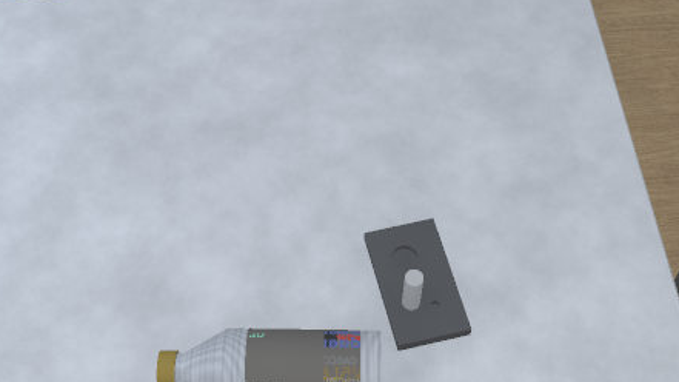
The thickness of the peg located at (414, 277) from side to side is 14 mm.
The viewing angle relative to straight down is 31°.
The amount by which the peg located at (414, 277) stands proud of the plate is 42 mm.
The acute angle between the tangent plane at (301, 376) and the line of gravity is 64°.
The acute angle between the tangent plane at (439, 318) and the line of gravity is 89°.
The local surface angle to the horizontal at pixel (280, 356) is 1°.
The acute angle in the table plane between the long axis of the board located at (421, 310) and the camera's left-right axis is 76°.
